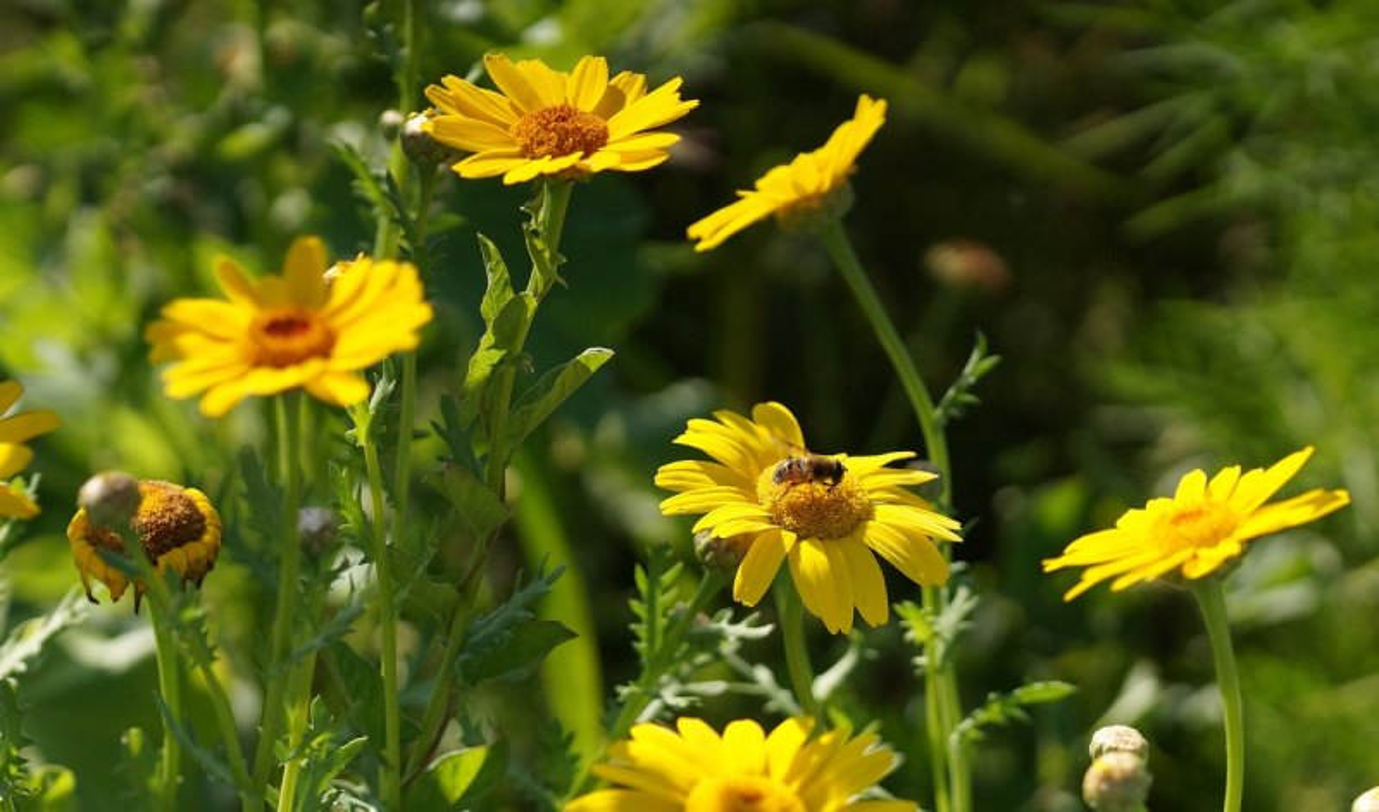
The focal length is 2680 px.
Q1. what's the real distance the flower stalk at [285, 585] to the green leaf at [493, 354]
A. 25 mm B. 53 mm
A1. B.

